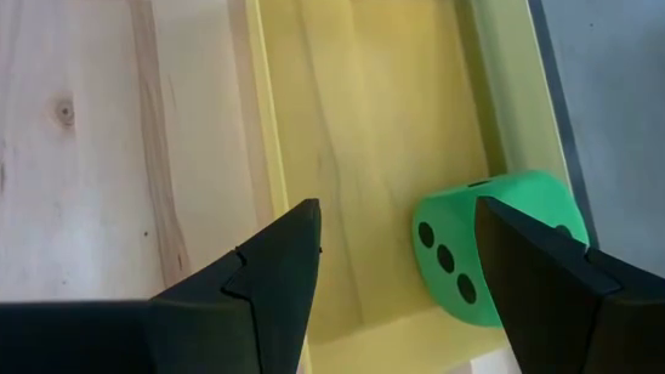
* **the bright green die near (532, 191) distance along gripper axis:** 0.11 m
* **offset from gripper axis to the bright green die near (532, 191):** 0.08 m to the right / 0.04 m down
